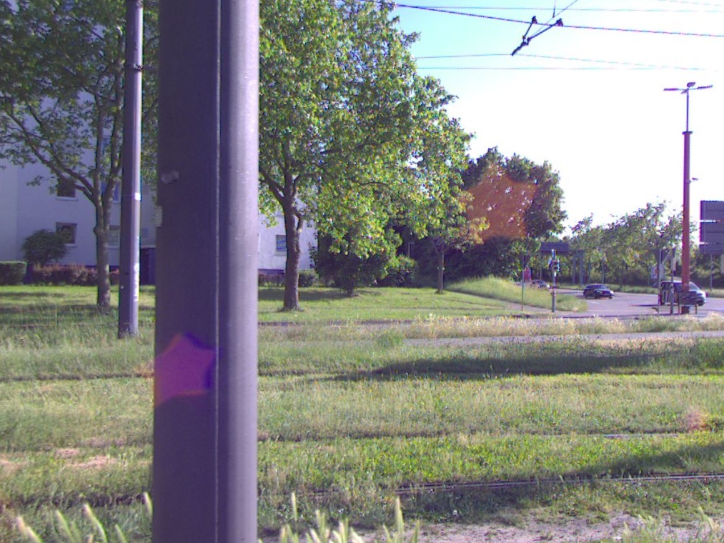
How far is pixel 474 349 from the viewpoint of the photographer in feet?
40.3

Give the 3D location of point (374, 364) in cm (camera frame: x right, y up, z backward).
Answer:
(20, -138, -1091)

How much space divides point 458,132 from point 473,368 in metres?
16.6

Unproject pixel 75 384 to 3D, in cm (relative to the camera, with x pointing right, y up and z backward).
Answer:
(-341, -129, -844)

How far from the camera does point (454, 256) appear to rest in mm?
60434

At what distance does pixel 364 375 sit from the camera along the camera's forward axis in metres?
9.77

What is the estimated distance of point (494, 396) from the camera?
787cm

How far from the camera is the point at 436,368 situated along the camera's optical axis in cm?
1064

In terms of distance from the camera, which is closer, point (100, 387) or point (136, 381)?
point (100, 387)

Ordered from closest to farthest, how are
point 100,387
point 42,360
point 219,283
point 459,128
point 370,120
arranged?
point 219,283 < point 100,387 < point 42,360 < point 370,120 < point 459,128

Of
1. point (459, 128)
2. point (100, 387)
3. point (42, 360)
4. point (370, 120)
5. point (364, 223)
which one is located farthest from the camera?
point (364, 223)

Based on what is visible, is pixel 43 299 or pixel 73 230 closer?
pixel 43 299

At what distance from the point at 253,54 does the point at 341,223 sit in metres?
32.6

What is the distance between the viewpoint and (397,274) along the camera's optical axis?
53.0 meters

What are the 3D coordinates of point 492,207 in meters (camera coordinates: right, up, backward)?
(11.34, 5.31, -60.90)

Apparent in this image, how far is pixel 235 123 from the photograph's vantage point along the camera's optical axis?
2.15 m

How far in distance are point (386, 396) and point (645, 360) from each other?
6.14 metres

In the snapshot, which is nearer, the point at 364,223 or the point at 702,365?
the point at 702,365

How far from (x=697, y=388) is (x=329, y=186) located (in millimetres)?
24242

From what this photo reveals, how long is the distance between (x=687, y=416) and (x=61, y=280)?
3310 centimetres

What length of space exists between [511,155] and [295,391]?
58851 mm

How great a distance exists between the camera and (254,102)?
2296 millimetres

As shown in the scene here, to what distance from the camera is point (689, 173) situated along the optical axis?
40.1 metres
